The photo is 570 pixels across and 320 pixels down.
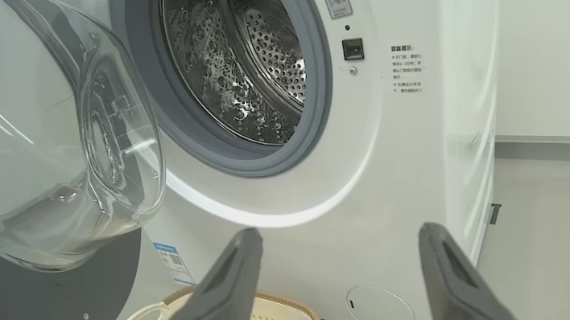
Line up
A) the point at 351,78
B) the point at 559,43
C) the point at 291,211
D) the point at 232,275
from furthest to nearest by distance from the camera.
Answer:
the point at 559,43 → the point at 291,211 → the point at 351,78 → the point at 232,275

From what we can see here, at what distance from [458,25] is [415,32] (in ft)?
0.217

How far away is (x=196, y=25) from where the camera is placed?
657 mm

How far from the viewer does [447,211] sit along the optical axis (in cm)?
43.4

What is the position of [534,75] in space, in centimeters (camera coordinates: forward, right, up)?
(88.8, 59.0, 20.1)

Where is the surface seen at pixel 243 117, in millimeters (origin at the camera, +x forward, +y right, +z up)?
(637, -61, 64)

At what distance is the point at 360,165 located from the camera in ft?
1.563

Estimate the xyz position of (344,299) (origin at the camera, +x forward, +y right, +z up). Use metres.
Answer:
(0.610, 0.094, -0.220)

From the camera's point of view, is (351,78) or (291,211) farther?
(291,211)

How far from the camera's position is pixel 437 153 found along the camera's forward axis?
40.4 centimetres

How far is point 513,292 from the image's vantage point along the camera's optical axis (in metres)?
0.635

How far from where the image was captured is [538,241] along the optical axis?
2.382ft

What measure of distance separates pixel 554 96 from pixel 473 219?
52.1 cm

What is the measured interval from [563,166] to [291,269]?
2.489ft

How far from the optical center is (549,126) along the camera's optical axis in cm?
92.2

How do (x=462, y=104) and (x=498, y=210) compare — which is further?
(x=498, y=210)

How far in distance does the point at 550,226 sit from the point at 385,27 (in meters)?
0.647

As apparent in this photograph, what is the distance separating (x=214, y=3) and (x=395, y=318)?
568 mm

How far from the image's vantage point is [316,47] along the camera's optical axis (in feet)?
1.428

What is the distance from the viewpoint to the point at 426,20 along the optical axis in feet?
1.147

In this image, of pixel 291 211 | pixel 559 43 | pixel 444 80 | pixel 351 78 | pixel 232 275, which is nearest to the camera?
pixel 232 275

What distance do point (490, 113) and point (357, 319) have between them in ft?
1.341

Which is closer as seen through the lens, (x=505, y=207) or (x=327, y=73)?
(x=327, y=73)
